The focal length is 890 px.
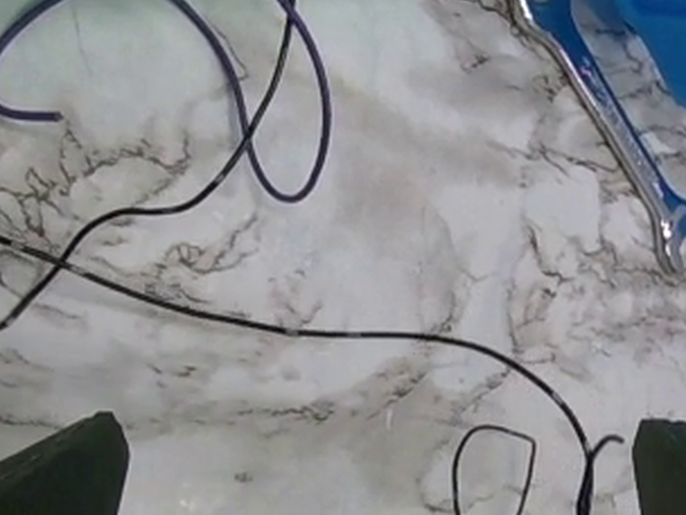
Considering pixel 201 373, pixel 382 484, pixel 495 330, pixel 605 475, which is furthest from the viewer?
pixel 605 475

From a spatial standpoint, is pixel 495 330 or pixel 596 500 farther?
pixel 596 500

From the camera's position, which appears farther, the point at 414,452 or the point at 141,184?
the point at 414,452

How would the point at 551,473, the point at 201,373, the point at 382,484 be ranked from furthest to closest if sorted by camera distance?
the point at 551,473
the point at 382,484
the point at 201,373

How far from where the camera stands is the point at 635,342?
343mm

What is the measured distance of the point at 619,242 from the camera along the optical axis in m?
0.329

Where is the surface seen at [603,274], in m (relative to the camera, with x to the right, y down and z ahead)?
(0.098, 0.006, 0.326)

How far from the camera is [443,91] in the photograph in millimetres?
267

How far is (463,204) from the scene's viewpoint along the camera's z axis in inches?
10.93

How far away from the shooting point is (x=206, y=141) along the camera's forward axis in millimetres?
223

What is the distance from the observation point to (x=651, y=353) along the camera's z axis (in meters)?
0.351

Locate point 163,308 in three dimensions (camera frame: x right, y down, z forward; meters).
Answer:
(-0.043, 0.013, 0.219)

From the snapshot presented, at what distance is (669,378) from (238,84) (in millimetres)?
233

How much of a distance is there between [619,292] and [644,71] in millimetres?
83

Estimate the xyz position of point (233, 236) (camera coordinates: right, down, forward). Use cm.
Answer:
(-2.7, -0.5, 22.9)

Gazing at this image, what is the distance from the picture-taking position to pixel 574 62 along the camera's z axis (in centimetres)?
29.6

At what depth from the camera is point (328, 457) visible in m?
0.255

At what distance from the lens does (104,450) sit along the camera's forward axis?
140 millimetres

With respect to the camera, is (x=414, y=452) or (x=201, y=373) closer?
(x=201, y=373)

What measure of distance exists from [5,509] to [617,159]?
267mm

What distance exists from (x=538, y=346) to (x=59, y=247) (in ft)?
0.561

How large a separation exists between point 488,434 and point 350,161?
0.358 feet
